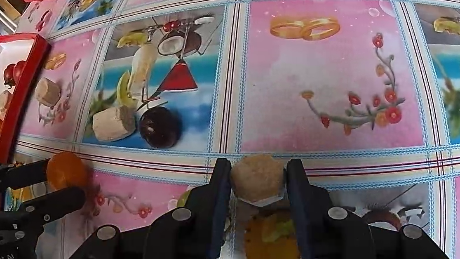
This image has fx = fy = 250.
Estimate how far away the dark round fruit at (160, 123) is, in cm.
16.1
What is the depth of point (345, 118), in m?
0.157
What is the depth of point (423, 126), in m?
0.144
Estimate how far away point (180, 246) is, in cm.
6.6
